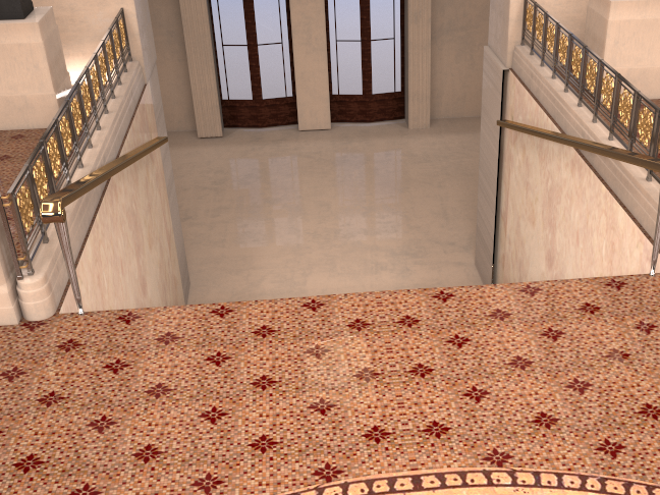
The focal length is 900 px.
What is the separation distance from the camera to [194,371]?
5056 millimetres

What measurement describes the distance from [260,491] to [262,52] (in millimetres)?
13992

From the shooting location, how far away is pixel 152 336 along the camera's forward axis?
5.42 meters

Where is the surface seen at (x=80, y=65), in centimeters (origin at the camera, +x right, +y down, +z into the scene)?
(-261, -189, 1002)

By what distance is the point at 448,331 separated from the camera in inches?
209

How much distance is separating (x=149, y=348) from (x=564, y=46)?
524cm

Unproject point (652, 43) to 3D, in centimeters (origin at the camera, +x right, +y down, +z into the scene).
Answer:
(316, -199, 887)

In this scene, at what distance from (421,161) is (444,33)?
2.91m

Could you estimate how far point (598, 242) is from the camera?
290 inches

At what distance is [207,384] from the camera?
4.93 m

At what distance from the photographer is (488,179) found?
1127 cm

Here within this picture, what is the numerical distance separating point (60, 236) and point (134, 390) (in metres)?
1.11

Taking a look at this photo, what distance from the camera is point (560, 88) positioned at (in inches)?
341

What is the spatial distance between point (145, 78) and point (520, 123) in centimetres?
405

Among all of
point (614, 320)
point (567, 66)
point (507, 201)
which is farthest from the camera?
point (507, 201)

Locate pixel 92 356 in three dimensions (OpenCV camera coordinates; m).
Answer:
(-1.36, 0.64, 5.25)

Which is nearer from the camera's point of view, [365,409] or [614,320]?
[365,409]

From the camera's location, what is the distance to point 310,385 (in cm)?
487

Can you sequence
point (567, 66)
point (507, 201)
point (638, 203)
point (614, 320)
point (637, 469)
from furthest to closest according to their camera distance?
1. point (507, 201)
2. point (567, 66)
3. point (638, 203)
4. point (614, 320)
5. point (637, 469)

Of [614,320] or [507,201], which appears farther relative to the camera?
[507,201]

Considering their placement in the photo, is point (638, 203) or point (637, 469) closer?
point (637, 469)

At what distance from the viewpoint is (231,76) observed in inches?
688

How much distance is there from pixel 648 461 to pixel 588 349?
1.01 m
